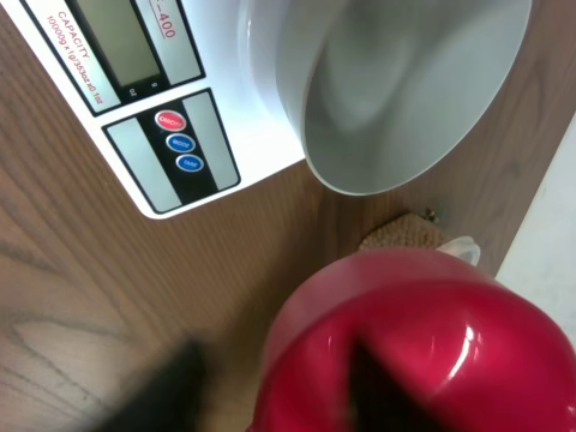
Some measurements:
- What tool-frame translation puts the tip on the white scale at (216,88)?
- Left by 29 mm, up by 45 mm, forward by 130 mm.
- How far left/right must the TCP travel to sit in line with the red button?
- Left by 53 mm.
- Camera-to-red button range?
- 196 mm.
